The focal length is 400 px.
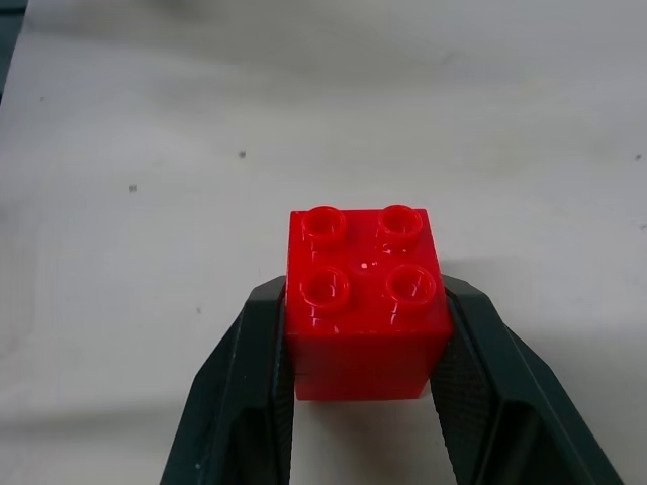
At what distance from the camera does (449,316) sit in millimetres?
73

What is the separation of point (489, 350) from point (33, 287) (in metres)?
0.129

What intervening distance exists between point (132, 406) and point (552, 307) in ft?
0.367

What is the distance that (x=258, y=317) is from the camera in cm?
7.1

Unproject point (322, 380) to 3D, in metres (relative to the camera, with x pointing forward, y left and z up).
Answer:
(0.084, -0.001, -0.029)

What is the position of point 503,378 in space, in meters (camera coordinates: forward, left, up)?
(0.061, -0.028, -0.021)

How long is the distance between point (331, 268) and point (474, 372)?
2.9 centimetres

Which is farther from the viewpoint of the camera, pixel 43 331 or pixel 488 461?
pixel 43 331

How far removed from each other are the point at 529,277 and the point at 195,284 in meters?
0.095

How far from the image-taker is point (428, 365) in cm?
7.9

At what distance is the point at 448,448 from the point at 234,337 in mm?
45

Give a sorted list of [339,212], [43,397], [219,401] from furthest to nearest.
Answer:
[43,397] → [339,212] → [219,401]

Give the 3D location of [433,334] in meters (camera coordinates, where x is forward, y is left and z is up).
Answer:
(0.071, -0.020, -0.017)

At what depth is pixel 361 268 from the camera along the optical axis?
0.077m

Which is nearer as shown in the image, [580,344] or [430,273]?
[430,273]

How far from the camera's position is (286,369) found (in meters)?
0.070

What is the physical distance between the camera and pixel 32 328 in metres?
0.114

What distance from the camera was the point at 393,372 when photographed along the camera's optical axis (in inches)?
3.21

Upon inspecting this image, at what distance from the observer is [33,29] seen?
8.30 inches

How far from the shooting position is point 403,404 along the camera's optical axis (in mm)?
91

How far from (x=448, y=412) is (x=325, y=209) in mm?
46

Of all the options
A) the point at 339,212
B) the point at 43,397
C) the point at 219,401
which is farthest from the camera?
the point at 43,397
